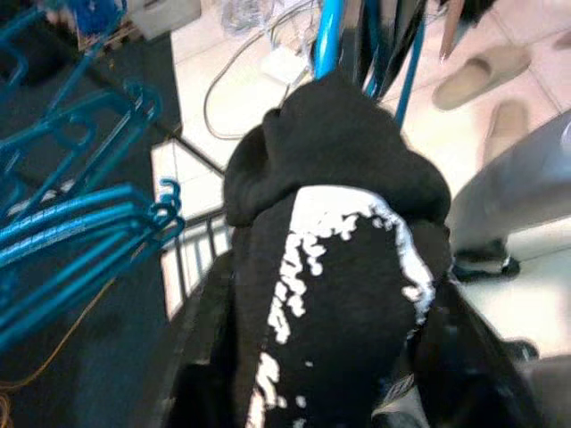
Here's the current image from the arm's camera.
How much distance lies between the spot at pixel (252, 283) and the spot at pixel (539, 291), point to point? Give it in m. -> 0.859
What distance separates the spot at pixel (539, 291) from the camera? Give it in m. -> 0.738
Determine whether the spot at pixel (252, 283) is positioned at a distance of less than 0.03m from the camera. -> Nope.
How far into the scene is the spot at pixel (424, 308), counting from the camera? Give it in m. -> 0.068
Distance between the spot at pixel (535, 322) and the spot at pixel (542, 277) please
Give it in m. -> 0.092
